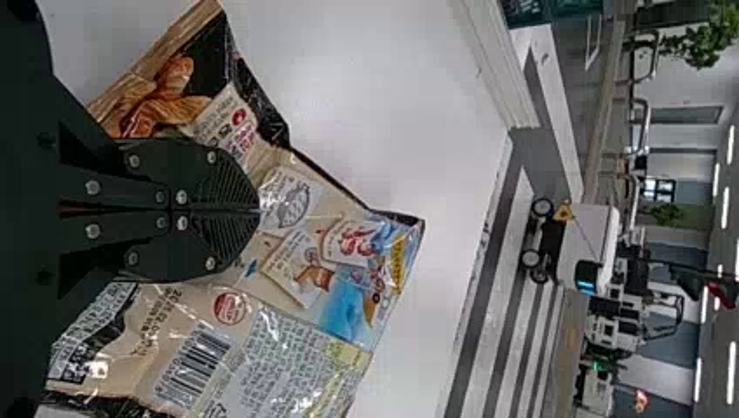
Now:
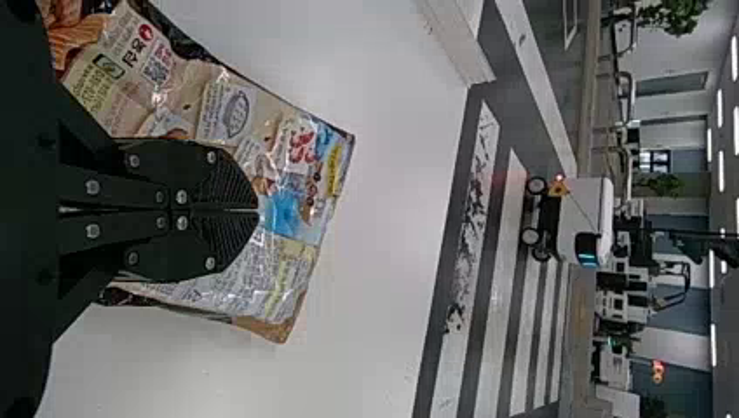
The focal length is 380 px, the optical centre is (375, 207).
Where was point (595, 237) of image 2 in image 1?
[596, 266]
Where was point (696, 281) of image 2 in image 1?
[689, 315]
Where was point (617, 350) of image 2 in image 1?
[603, 376]
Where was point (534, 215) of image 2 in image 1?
[536, 236]
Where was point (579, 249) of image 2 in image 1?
[579, 277]
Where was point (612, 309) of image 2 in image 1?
[602, 334]
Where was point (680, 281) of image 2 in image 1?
[672, 312]
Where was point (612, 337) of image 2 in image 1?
[598, 362]
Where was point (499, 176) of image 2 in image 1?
[507, 196]
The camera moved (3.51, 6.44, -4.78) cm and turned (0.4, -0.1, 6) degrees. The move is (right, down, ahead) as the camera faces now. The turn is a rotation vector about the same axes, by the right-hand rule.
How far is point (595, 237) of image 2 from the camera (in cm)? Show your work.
Same point in image 1: (596, 266)
Lens distortion: small
Without the rotation = (596, 266) rotated by (-0.4, 0.1, -6) degrees = (602, 245)
Disparity in y = 245 - 237 = 8 px, too small to triangulate
Depth ~ 321.0 cm
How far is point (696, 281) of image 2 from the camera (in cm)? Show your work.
Same point in image 1: (689, 315)
Lens distortion: small
Without the rotation = (689, 315) rotated by (-0.4, 0.1, -6) degrees = (700, 284)
Disparity in x = 700 - 696 = 4 px, too small to triangulate
Depth ~ 1056.0 cm
